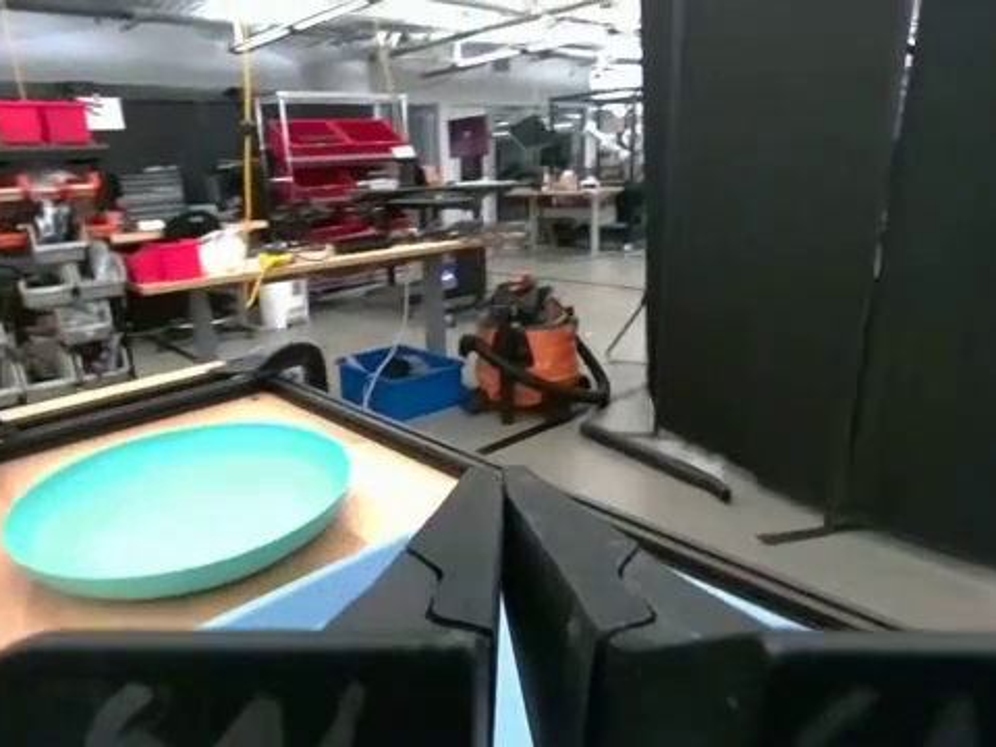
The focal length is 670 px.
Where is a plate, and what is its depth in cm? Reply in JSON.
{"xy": [191, 505], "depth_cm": 54.8}
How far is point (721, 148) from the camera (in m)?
2.234
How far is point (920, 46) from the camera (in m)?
1.617
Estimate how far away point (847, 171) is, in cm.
182.4
